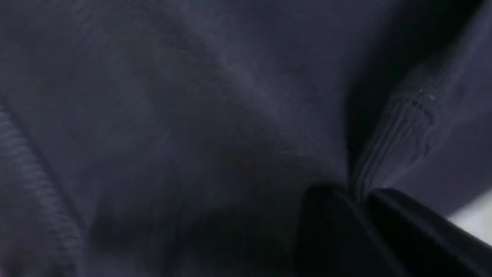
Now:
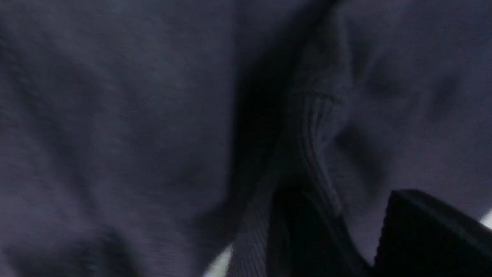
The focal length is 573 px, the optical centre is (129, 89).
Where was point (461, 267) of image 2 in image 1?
on the gripper
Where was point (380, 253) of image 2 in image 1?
on the gripper
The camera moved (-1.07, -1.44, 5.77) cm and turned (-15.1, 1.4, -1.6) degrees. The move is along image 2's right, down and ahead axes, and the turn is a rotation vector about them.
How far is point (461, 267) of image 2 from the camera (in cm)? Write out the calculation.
Match in image 1: it moves with the camera, so can't triangulate
Estimated depth: about 9.1 cm
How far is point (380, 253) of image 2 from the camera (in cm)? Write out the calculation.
Match in image 1: it moves with the camera, so can't triangulate
Estimated depth: about 11.2 cm
